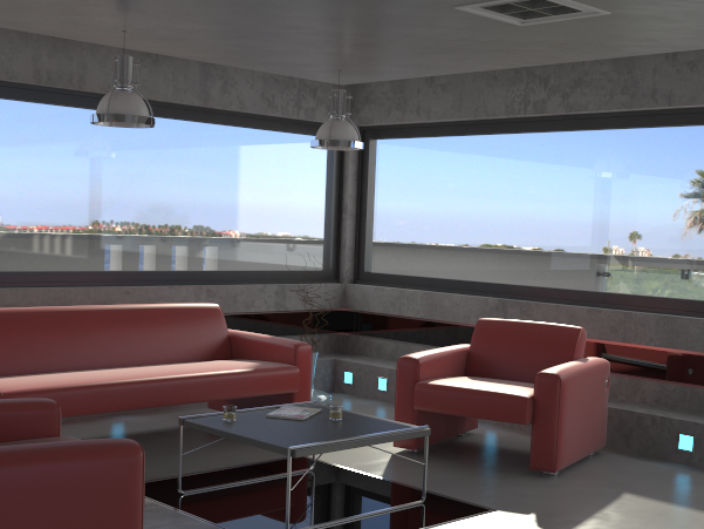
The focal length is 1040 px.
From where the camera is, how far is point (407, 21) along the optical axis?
5.75 meters

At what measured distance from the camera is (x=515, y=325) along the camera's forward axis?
294 inches

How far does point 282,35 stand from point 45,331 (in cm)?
251

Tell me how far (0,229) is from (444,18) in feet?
12.7

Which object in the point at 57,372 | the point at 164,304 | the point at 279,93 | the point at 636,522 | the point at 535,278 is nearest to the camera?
the point at 636,522

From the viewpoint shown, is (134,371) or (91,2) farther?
(134,371)

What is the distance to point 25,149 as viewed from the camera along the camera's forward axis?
7.80 meters

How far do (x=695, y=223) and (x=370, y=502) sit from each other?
11.3ft

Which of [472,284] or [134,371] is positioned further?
[472,284]

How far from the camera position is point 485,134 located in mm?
8969

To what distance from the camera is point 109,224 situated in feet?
27.3

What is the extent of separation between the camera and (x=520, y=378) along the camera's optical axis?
287 inches

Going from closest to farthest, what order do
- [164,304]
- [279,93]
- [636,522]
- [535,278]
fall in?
1. [636,522]
2. [164,304]
3. [535,278]
4. [279,93]

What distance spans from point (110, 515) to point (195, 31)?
133 inches

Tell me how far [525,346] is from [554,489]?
1.40m

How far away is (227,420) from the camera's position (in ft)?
18.7

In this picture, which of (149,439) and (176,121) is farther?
(176,121)

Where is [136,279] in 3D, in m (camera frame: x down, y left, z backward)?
(0.13, 1.76, -8.46)

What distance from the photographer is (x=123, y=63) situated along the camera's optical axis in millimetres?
6343

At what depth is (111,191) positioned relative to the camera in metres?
8.33

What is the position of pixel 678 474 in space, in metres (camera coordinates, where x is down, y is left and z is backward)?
(1.36, -2.12, -6.69)

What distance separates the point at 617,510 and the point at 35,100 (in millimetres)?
5055

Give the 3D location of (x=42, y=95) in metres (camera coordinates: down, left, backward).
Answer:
(-1.25, 2.31, -7.82)
